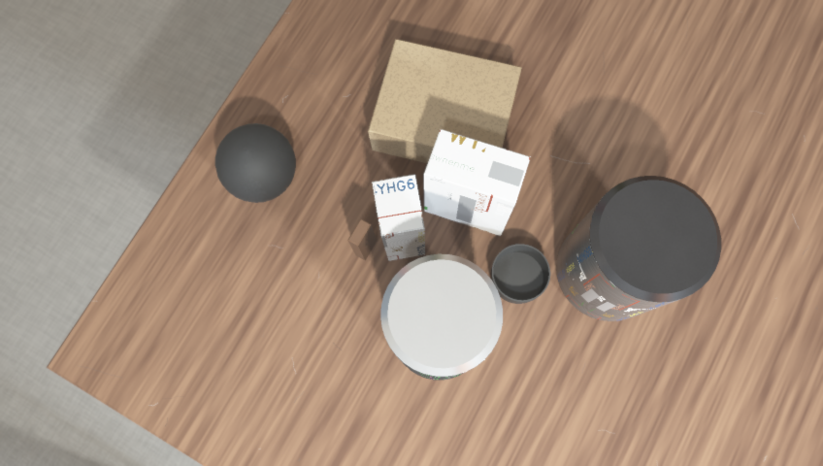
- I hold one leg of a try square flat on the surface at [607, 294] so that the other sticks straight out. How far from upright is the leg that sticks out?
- Roughly 90 deg.
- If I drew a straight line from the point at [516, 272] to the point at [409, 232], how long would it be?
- Roughly 11 cm.
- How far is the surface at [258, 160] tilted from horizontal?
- Roughly 24 deg.
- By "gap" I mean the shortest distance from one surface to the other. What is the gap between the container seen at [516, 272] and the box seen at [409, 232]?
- Roughly 5 cm.
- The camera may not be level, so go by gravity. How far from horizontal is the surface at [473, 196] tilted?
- Roughly 90 deg.
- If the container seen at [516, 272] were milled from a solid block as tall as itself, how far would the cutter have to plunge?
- Roughly 2 cm.
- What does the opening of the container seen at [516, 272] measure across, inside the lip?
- Roughly 4 cm.
